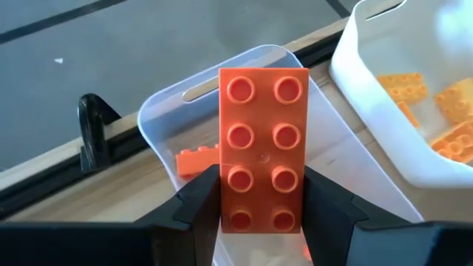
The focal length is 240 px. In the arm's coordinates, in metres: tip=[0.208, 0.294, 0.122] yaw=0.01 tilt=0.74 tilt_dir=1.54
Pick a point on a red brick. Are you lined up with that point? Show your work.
Red brick: at (263, 148)
Where the gripper would land if it went straight down: (260, 177)
Gap right in the image ≈ -0.001 m
Gap up in the image ≈ 0.005 m
Image right, in the arm's axes = (cos(yaw), sin(yaw)) = (cos(0.01), sin(0.01)) = (1.000, 0.010)
Image up, in the arm's axes = (-sin(yaw), cos(yaw)) = (-0.010, 1.000)
Move = gap right * image right + gap up * image up = -0.001 * (1.000, 0.010) + 0.005 * (-0.010, 1.000) = (-0.001, 0.005) m
New position = tip + move = (0.208, 0.294) + (-0.001, 0.005) = (0.207, 0.299) m
Distance to move = sqrt((-0.001)^2 + 0.005^2) = 0.005 m
Lined up (within 0.02 m)? 0.005 < 0.02, so yes
